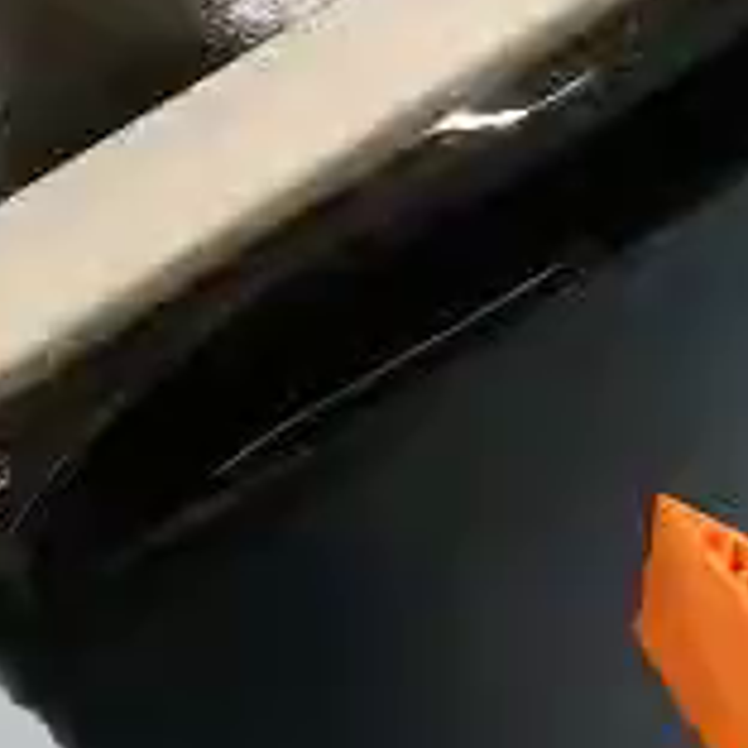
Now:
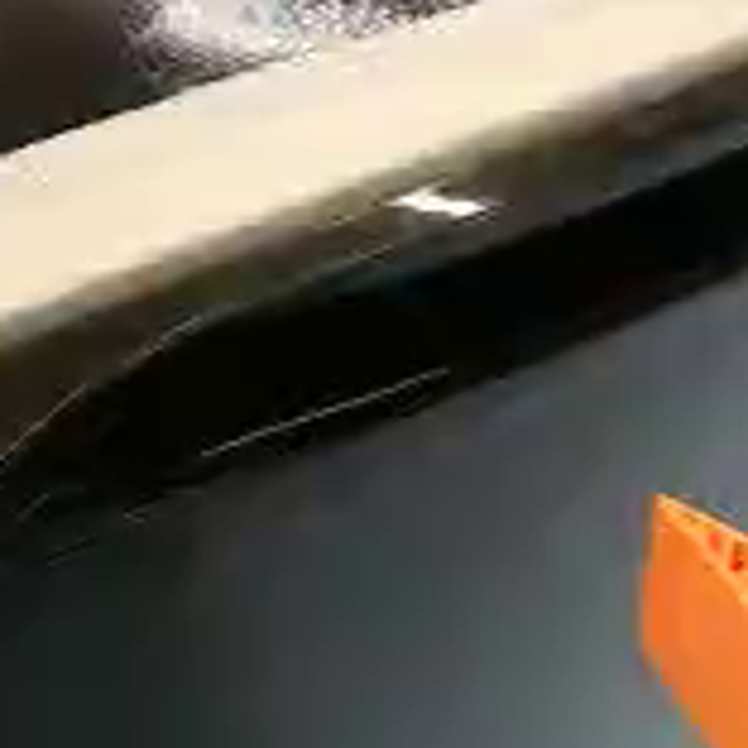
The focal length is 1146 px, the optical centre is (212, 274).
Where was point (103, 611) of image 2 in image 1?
[195, 613]
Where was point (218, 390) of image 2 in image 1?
[261, 375]
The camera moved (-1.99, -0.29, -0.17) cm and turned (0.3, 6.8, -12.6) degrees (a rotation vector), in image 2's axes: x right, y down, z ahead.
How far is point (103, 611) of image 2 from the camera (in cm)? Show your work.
Same point in image 1: (195, 613)
Lens distortion: small
Without the rotation = (195, 613) rotated by (-0.3, -6.8, 12.6) degrees = (-17, 597)
Disparity in x = -17 − 103 = -120 px
Pixels from centre = -17 − 212 = -229 px
Depth = (focal length × move right − pixels from centre × move ahead) ÷ disparity = (1146 × (-1.99) − (-229) × (-0.17)) ÷ (-120) = (-2280.54 − 38.93) ÷ (-120) = -2319.47 ÷ (-120) = 19.3 cm
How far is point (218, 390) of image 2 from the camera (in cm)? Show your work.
Same point in image 1: (261, 375)
Lens distortion: small
Without the rotation = (261, 375) rotated by (-0.3, -6.8, 12.6) degrees = (102, 375)
Disparity in x = 102 − 218 = -116 px
Pixels from centre = 102 − 212 = -110 px
Depth = (focal length × move right − pixels from centre × move ahead) ÷ disparity = (1146 × (-1.99) − (-110) × (-0.17)) ÷ (-116) = (-2280.54 − 18.7) ÷ (-116) = -2299.24 ÷ (-116) = 19.8 cm
